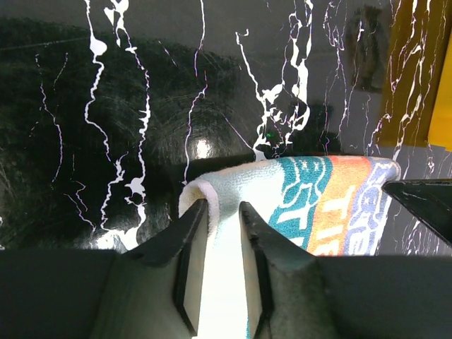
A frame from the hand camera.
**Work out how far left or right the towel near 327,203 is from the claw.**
Right: 90 millimeters

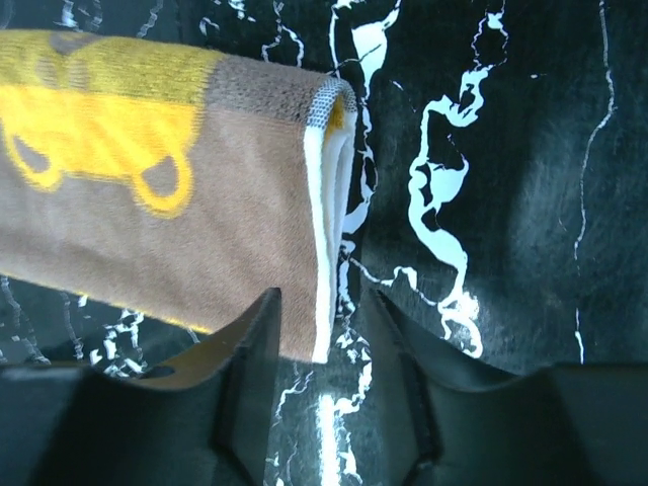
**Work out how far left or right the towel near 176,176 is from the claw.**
Left: 66 millimeters

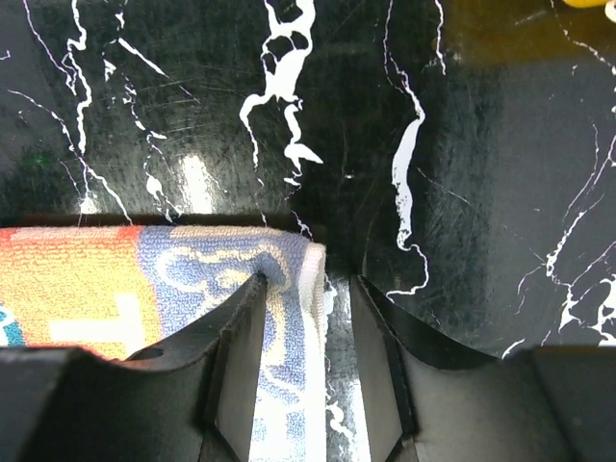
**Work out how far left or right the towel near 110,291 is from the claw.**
Left: 78 millimeters

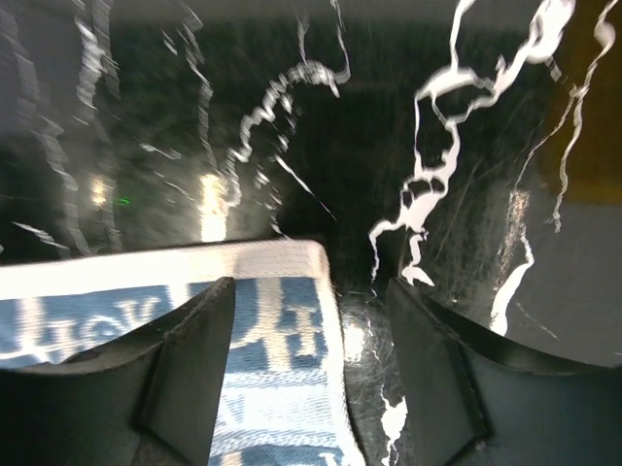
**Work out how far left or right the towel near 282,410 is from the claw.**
Left: 14 millimeters

